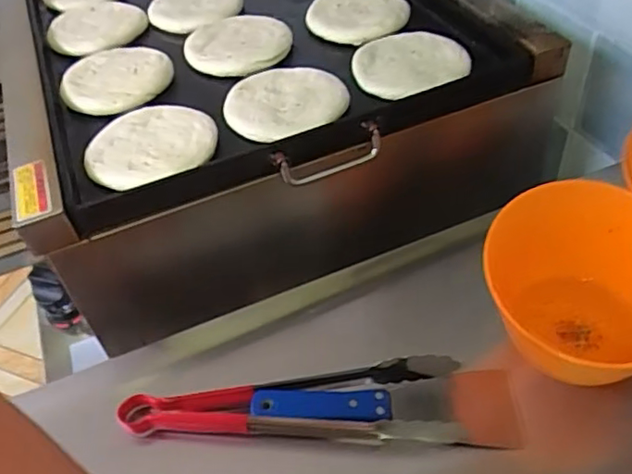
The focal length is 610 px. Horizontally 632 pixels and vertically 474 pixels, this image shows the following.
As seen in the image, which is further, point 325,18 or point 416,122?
point 325,18

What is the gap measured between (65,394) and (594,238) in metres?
0.513

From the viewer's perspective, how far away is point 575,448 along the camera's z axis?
0.599m

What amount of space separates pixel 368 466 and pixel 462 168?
0.343 meters

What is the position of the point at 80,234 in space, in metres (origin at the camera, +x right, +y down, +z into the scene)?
(-0.215, -0.002, 0.552)

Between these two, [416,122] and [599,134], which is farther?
[599,134]

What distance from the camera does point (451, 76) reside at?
25.68 inches

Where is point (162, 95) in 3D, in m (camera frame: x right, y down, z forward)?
(-0.175, -0.161, 0.692)

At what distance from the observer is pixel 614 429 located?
58.2cm

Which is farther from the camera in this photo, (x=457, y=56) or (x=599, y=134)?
(x=599, y=134)

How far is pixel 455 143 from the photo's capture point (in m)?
0.665

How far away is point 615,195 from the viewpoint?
509 mm

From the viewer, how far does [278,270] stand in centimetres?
65.1

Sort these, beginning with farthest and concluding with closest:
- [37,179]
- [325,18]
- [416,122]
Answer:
[325,18]
[416,122]
[37,179]

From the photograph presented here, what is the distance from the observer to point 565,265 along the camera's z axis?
1.783 ft

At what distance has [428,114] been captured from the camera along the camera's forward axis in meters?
0.633

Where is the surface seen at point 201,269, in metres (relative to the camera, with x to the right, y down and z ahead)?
(-0.118, 0.034, 0.624)

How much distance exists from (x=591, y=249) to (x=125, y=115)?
0.489 meters

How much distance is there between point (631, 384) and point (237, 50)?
1.817 feet

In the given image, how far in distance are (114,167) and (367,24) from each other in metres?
0.368

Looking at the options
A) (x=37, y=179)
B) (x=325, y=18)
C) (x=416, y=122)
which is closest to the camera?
(x=37, y=179)

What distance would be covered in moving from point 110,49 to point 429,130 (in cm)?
40.0

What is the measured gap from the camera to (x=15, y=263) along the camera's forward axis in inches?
29.97
